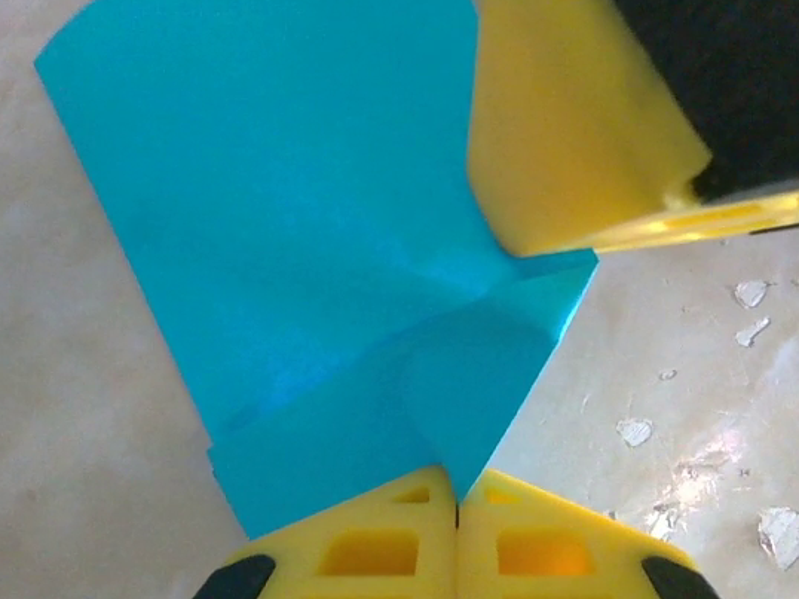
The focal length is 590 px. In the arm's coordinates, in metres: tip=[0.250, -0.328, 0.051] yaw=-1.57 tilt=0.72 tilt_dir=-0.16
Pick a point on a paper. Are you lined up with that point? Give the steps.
Paper: pixel (462, 485)
Where the gripper would land if lowered straight down: (435, 479)
Error right in the image ≈ -0.001 m
Error up in the image ≈ 0.003 m
Image right, in the arm's axes = (cos(yaw), sin(yaw)) = (cos(-1.57), sin(-1.57)) = (0.001, -1.000)
Image up, in the arm's axes = (-sin(yaw), cos(yaw)) = (1.000, 0.001)
Move = error right * image right + error up * image up = -0.001 * (0.001, -1.000) + 0.003 * (1.000, 0.001) = (0.003, 0.001) m
New position = tip + move = (0.250, -0.328) + (0.003, 0.001) = (0.253, -0.327) m
Distance to move = sqrt(0.003^2 + 0.001^2) = 0.003 m
Lined up (within 0.02 m)? 0.003 < 0.02, so yes
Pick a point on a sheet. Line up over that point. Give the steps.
Sheet: pixel (287, 174)
Where the gripper would land if lowered straight down: (435, 479)
Error right in the image ≈ -0.037 m
Error up in the image ≈ 0.070 m
Image right, in the arm's axes = (cos(yaw), sin(yaw)) = (cos(-1.57), sin(-1.57)) = (0.001, -1.000)
Image up, in the arm's axes = (-sin(yaw), cos(yaw)) = (1.000, 0.001)
Move = error right * image right + error up * image up = -0.037 * (0.001, -1.000) + 0.070 * (1.000, 0.001) = (0.070, 0.037) m
New position = tip + move = (0.250, -0.328) + (0.070, 0.037) = (0.320, -0.291) m
Distance to move = sqrt(0.070^2 + 0.037^2) = 0.079 m
Lined up to begin with (within 0.02 m)? 0.079 >= 0.02, so no
